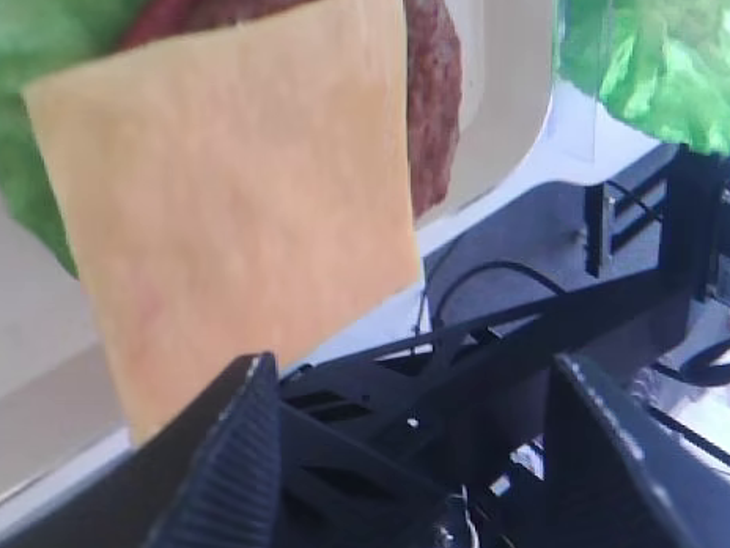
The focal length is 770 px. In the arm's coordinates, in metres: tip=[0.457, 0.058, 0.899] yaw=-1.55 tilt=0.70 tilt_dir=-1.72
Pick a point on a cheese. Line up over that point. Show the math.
Cheese: pixel (227, 164)
Where the gripper would land: (218, 235)
Gap right in the picture: about 0.003 m
Gap up in the picture: about 0.015 m
Picture right, in the arm's axes = (cos(yaw), sin(yaw)) = (cos(-1.55), sin(-1.55)) = (0.021, -1.000)
Picture up, in the arm's axes = (-sin(yaw), cos(yaw)) = (1.000, 0.021)
Move = gap right * picture right + gap up * picture up = 0.003 * (0.021, -1.000) + 0.015 * (1.000, 0.021) = (0.015, -0.003) m
Target = tip + move = (0.457, 0.058) + (0.015, -0.003) = (0.472, 0.055) m
Length of the move = sqrt(0.015^2 + (-0.003)^2) = 0.015 m
Lined up before the move (within 0.02 m)? 0.015 < 0.02, so yes
